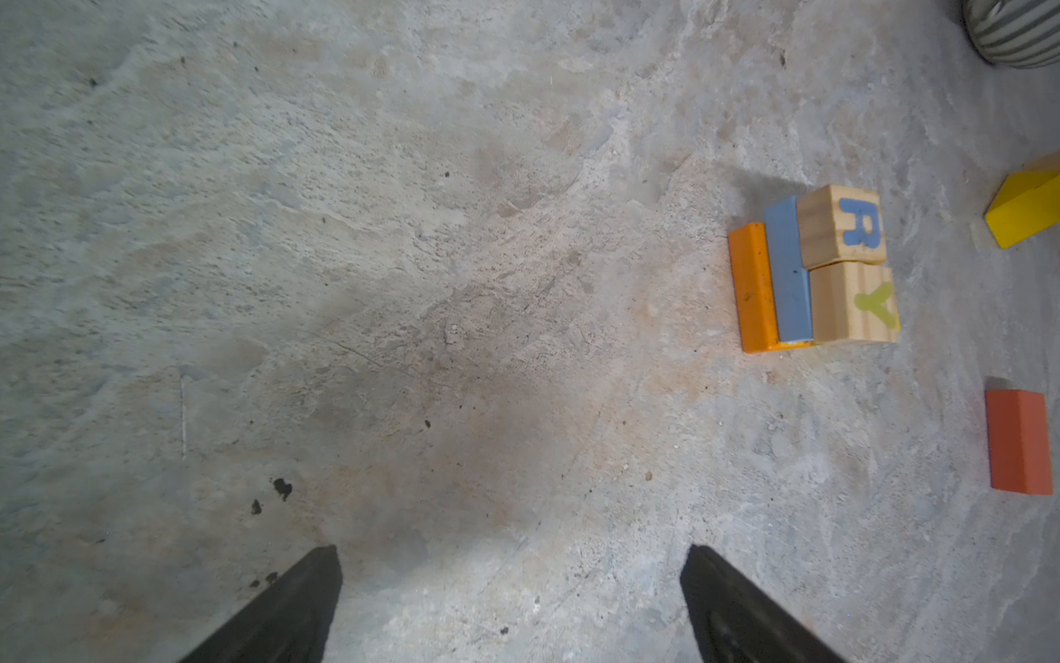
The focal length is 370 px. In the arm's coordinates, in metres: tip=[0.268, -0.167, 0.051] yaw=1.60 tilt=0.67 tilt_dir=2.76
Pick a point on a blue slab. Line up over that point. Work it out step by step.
Blue slab: at (782, 215)
Going straight down, the gripper lands at: (469, 517)
Gap right in the picture ≈ 0.137 m
Gap up in the picture ≈ 0.120 m
Picture right, in the arm's axes = (cos(yaw), sin(yaw)) = (cos(1.60), sin(1.60)) = (-0.029, 1.000)
Picture up, in the arm's axes = (-sin(yaw), cos(yaw)) = (-1.000, -0.029)
Move = gap right × picture right + gap up × picture up = 0.137 × (-0.029, 1.000) + 0.120 × (-1.000, -0.029) = (-0.124, 0.134) m
Goal = tip + move = (0.268, -0.167) + (-0.124, 0.134) = (0.144, -0.033) m
Distance to move = √((-0.124)² + 0.134²) = 0.183 m
Lined up before the move (within 0.02 m)? 0.183 ≥ 0.02, so no
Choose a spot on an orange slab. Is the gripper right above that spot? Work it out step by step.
Orange slab: at (752, 277)
Going straight down, the gripper lands at: (469, 517)
Gap right in the picture ≈ 0.133 m
Gap up in the picture ≈ 0.096 m
Picture right, in the arm's axes = (cos(yaw), sin(yaw)) = (cos(1.60), sin(1.60)) = (-0.029, 1.000)
Picture up, in the arm's axes = (-sin(yaw), cos(yaw)) = (-1.000, -0.029)
Move = gap right × picture right + gap up × picture up = 0.133 × (-0.029, 1.000) + 0.096 × (-1.000, -0.029) = (-0.100, 0.130) m
Goal = tip + move = (0.268, -0.167) + (-0.100, 0.130) = (0.168, -0.037) m
Distance to move = √((-0.100)² + 0.130²) = 0.164 m
Lined up (within 0.02 m)? 0.164 ≥ 0.02, so no
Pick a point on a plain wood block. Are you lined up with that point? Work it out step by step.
Plain wood block: at (841, 226)
Going straight down, the gripper lands at: (469, 517)
Gap right in the picture ≈ 0.141 m
Gap up in the picture ≈ 0.106 m
Picture right, in the arm's axes = (cos(yaw), sin(yaw)) = (cos(1.60), sin(1.60)) = (-0.029, 1.000)
Picture up, in the arm's axes = (-sin(yaw), cos(yaw)) = (-1.000, -0.029)
Move = gap right × picture right + gap up × picture up = 0.141 × (-0.029, 1.000) + 0.106 × (-1.000, -0.029) = (-0.110, 0.138) m
Goal = tip + move = (0.268, -0.167) + (-0.110, 0.138) = (0.158, -0.029) m
Distance to move = √((-0.110)² + 0.138²) = 0.176 m
Lined up (within 0.02 m)? 0.176 ≥ 0.02, so no
